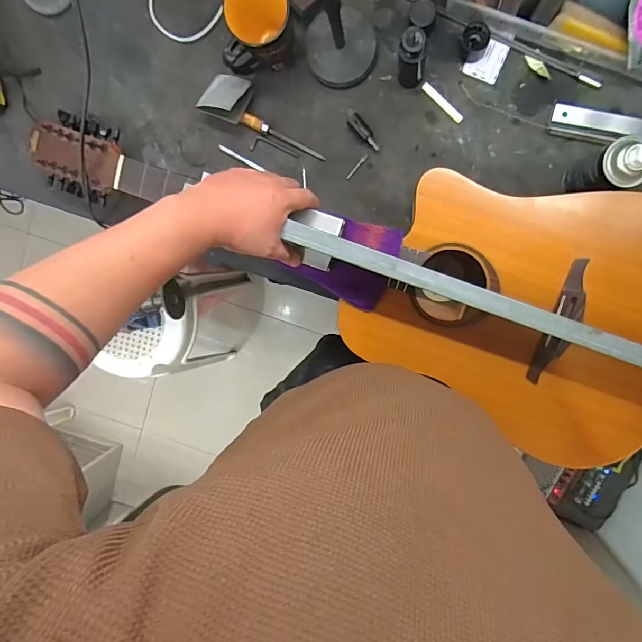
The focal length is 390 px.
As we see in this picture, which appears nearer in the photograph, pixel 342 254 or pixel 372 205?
pixel 342 254

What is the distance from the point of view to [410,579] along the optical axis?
18.3 cm

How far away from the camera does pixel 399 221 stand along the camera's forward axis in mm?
659

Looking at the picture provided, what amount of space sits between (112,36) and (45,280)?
0.558 meters

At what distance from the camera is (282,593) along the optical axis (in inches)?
6.48

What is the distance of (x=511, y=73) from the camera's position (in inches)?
23.42

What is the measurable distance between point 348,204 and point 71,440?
4.770 ft

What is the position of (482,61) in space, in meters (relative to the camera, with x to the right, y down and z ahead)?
(0.253, -0.402, 0.597)

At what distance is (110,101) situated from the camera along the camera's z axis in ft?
2.325

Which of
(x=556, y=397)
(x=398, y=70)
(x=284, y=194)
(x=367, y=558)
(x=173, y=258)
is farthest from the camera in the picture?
(x=398, y=70)

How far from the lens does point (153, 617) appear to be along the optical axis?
0.481ft

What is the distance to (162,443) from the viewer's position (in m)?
1.616

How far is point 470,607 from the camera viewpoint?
0.607 ft

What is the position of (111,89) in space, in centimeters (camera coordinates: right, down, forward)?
(-34.4, -38.7, 70.6)

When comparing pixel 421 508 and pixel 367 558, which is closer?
pixel 367 558

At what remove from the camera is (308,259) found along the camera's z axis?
542mm

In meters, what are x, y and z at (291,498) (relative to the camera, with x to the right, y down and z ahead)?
(-0.014, 0.092, 0.204)

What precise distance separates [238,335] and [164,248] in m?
1.156

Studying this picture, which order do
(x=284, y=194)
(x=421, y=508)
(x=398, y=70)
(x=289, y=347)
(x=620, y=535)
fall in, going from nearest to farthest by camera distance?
(x=421, y=508) → (x=284, y=194) → (x=398, y=70) → (x=620, y=535) → (x=289, y=347)

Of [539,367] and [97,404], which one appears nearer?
[539,367]

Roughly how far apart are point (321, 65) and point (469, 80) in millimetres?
233

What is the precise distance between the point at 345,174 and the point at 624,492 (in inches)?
48.63

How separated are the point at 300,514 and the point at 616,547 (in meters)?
1.396
